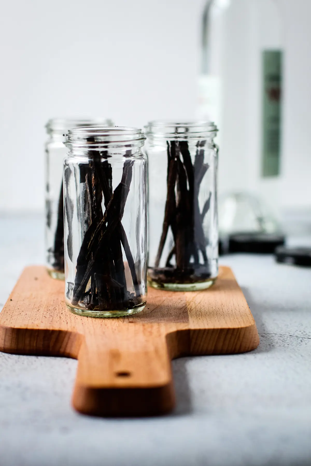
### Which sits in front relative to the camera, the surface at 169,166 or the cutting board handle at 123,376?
the cutting board handle at 123,376

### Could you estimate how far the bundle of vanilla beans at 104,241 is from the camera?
56.9 centimeters

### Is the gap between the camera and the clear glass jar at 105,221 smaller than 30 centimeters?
no

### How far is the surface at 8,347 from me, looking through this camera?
55.3 centimeters

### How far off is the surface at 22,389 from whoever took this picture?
49.6 centimeters

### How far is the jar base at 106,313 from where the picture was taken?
57.6 centimeters

